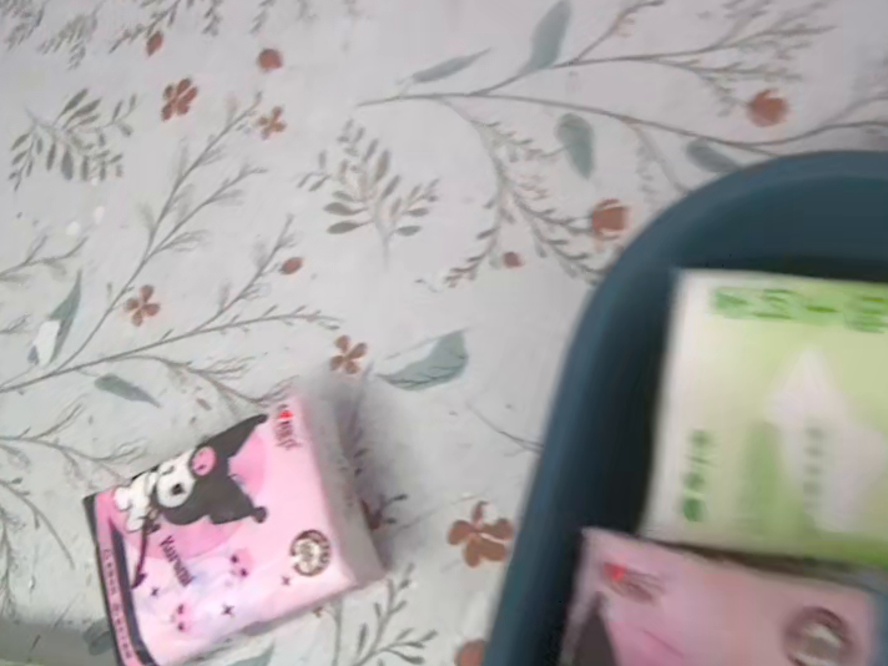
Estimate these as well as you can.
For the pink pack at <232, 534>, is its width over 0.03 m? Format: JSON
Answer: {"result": true}
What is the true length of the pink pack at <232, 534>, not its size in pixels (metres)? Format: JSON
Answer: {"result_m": 0.074}
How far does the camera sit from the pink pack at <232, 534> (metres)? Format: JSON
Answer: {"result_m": 0.221}
